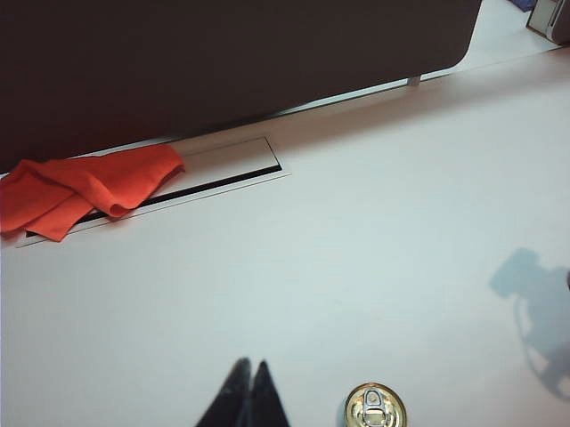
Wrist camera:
Measured sideways from the fingers, the position of the can is 0.072 metres to the right.
The approach depth from the fingertips to the can is about 0.148 metres.
